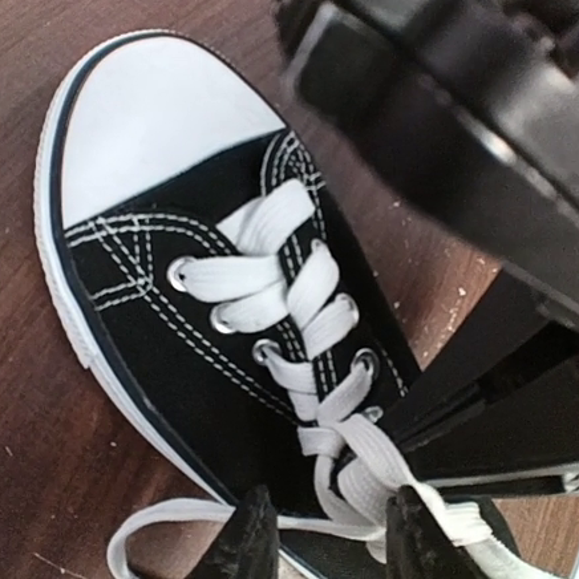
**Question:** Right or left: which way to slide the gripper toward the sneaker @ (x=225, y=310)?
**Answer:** Left

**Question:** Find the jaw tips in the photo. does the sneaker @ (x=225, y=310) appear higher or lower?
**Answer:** Higher

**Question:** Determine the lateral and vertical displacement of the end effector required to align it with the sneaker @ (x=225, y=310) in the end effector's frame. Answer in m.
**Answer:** Left 0.029 m, then up 0.031 m

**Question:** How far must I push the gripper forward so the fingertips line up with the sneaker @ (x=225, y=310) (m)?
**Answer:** 0.037 m

